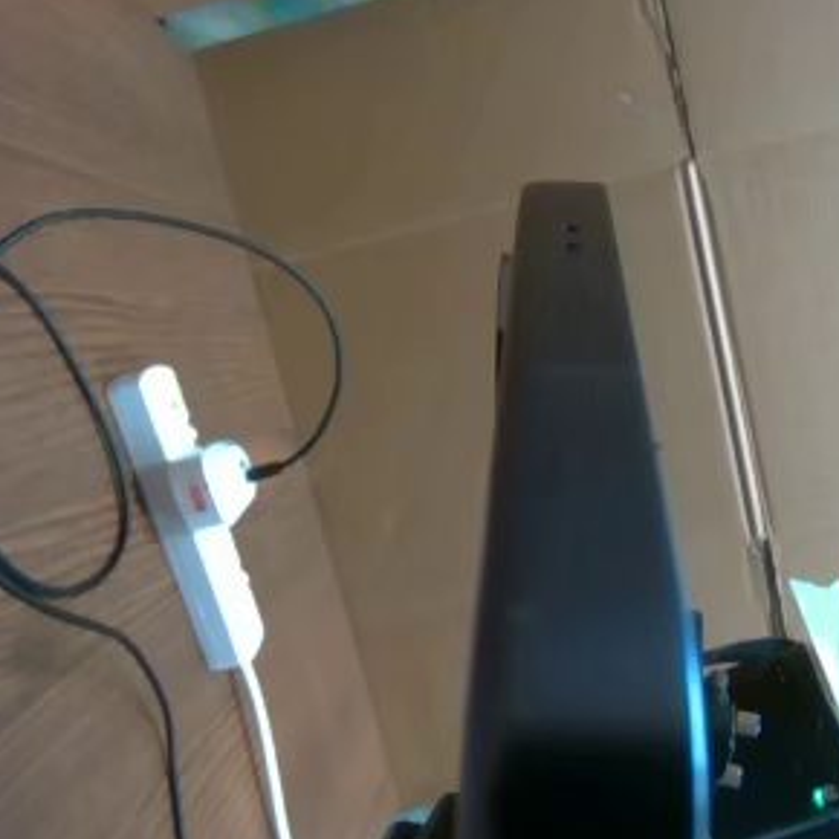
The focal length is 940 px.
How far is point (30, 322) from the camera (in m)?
0.517
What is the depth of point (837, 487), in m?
0.945
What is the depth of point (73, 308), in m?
0.569
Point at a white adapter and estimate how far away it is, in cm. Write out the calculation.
Position in the image: (195, 475)
Edges: (154, 368), (259, 644)
Apparent size = √((259 − 154)² + (644 − 368)²) = 295 px
Physical size ≈ 20.1 cm
Depth = focal length × physical size ÷ apparent size = 940 × 20.1 ÷ 295 = 64.0 cm
